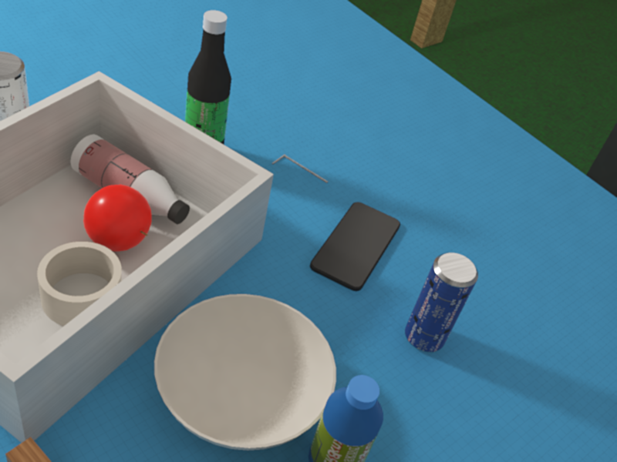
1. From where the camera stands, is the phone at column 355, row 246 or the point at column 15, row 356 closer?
the point at column 15, row 356
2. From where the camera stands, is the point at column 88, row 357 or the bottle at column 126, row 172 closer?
the point at column 88, row 357
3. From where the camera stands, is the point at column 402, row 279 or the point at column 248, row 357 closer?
the point at column 248, row 357
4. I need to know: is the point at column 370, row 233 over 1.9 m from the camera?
no
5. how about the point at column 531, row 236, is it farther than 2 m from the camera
no
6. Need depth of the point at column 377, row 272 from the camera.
about 0.997 m
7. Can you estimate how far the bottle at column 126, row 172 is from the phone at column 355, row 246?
about 0.323 m
